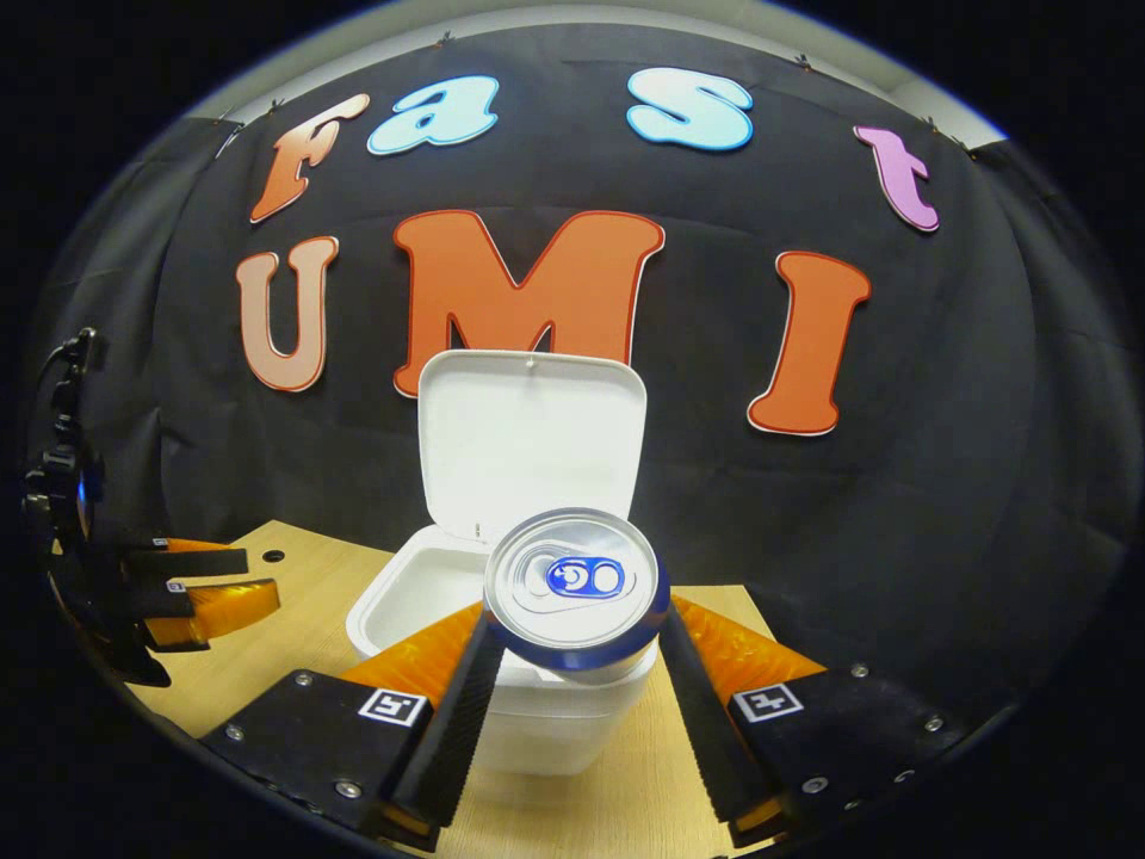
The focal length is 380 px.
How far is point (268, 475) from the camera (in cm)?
63.8
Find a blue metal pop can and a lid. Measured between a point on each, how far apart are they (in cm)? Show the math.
Blue metal pop can: pixel (579, 600), depth ≈ 11.1 cm
Lid: pixel (531, 415), depth ≈ 30.1 cm
Gap in the image plane ≈ 8.6 cm
Depth gap = 30.1 - 11.1 = 19.0 cm
Total distance = sqrt(gap in the image plane^2 + depth gap^2) = sqrt(8.6^2 + 19.0^2) = 20.9 cm
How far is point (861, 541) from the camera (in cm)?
51.3
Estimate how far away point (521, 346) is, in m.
0.461
